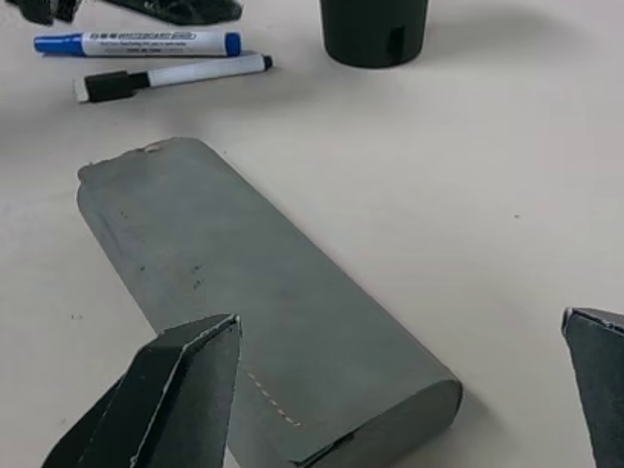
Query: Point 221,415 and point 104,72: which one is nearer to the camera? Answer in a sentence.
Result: Comparing point 221,415 with point 104,72, the nearer to the camera is point 221,415.
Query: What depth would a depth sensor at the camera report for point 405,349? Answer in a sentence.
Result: In this image, the depth of point 405,349 is roughly 5.8 in.
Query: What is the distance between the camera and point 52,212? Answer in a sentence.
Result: As far as I can tell, point 52,212 is 9.6 in from the camera.
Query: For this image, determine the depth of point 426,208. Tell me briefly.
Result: From the lens, point 426,208 is about 9.2 in away.
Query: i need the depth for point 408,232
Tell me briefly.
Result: The distance from the camera to point 408,232 is 8.8 in.
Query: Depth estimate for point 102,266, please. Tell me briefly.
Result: Point 102,266 lies at roughly 8.7 in from the camera.
